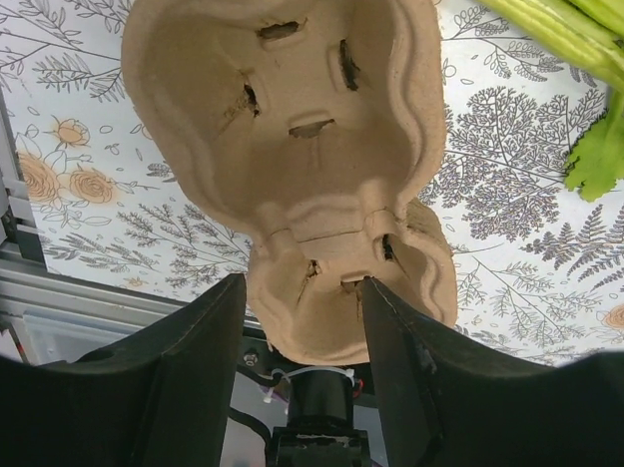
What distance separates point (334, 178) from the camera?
167mm

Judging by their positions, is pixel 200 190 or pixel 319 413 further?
pixel 319 413

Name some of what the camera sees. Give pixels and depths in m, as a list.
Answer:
- cardboard cup carrier (295, 144): 0.184 m

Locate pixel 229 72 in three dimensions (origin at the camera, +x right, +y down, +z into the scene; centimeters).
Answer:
(-3.4, -6.7, 16.1)

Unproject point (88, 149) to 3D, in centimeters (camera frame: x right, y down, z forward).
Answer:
(-13.4, -5.1, 23.2)

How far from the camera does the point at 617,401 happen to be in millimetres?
32

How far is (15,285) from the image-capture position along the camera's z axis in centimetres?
33.6

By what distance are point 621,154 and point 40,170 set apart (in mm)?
345

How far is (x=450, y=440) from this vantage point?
0.062 metres

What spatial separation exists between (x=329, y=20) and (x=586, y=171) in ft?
0.568

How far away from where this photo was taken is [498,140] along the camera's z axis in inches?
8.55

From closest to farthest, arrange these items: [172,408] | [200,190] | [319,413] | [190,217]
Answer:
[172,408] < [200,190] < [190,217] < [319,413]

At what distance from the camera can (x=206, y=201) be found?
0.538 ft

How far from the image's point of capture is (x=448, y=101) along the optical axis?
20.3 cm

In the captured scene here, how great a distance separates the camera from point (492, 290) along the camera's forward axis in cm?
30.7

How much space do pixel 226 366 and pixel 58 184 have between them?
210 mm

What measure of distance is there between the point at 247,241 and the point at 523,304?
0.227 metres

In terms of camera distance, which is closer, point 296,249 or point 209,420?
point 209,420
